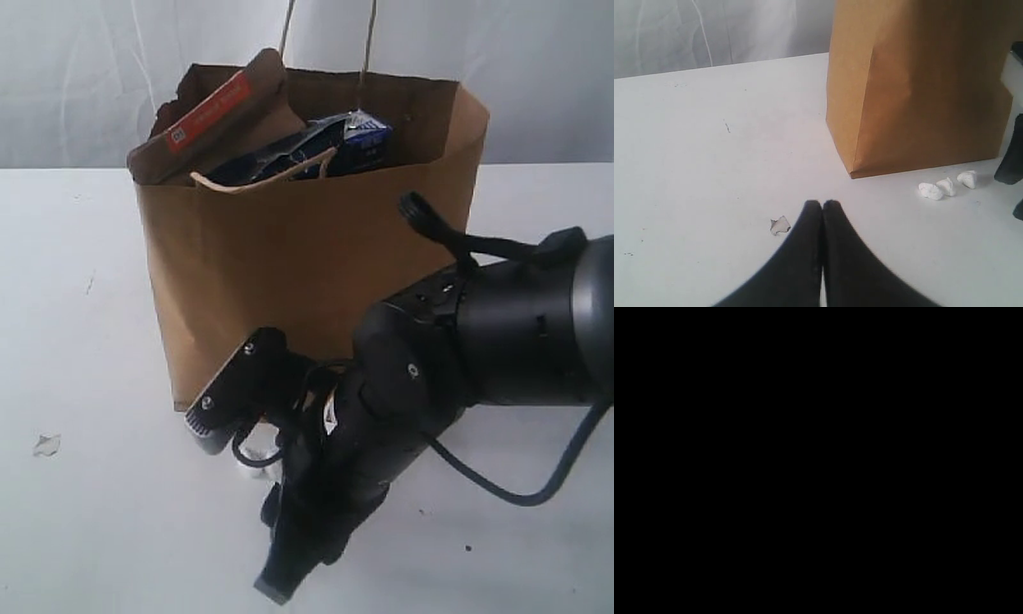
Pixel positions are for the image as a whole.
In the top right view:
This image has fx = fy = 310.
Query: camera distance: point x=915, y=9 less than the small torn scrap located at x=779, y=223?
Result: yes
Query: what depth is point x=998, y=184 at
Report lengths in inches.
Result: around 15.4 inches
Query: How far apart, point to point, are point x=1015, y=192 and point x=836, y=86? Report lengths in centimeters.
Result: around 25.4 centimeters
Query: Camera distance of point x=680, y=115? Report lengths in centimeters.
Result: around 51.8 centimeters
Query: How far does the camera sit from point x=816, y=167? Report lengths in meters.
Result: around 0.413 meters
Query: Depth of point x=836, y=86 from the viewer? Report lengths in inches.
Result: around 16.6 inches
